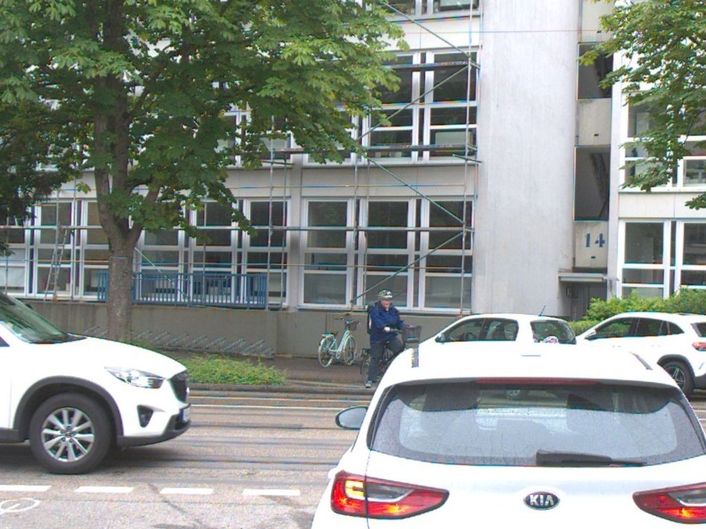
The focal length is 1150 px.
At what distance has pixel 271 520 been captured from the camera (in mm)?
8878

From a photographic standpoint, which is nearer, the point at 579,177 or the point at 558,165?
the point at 558,165

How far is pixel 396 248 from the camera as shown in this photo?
3754 cm

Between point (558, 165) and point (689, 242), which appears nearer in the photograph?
point (558, 165)

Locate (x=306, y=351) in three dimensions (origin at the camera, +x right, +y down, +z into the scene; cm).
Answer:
(-121, 219, 3051)

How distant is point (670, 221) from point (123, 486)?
2711 cm

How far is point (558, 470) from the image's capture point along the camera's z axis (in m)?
3.98

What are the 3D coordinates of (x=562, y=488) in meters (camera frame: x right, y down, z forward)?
(0.73, 0.75, 3.97)

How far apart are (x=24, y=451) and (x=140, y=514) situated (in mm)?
2267

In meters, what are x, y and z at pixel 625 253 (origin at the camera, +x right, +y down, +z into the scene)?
(8.40, -0.34, 35.04)

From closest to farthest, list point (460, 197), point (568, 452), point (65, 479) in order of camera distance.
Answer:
point (568, 452)
point (65, 479)
point (460, 197)

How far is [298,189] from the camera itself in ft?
105

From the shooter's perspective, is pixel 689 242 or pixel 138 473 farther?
pixel 689 242

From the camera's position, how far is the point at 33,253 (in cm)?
3649

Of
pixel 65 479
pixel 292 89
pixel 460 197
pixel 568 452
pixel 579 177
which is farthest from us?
pixel 579 177

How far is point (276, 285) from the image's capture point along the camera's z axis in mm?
32779

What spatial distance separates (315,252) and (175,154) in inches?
394

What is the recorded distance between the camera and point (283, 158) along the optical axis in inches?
1262

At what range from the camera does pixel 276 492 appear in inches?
388

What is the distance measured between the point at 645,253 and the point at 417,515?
3505 cm

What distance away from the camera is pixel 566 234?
35.9m

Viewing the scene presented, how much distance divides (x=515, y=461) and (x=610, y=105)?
33.4 meters

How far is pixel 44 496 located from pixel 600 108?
29.3 meters
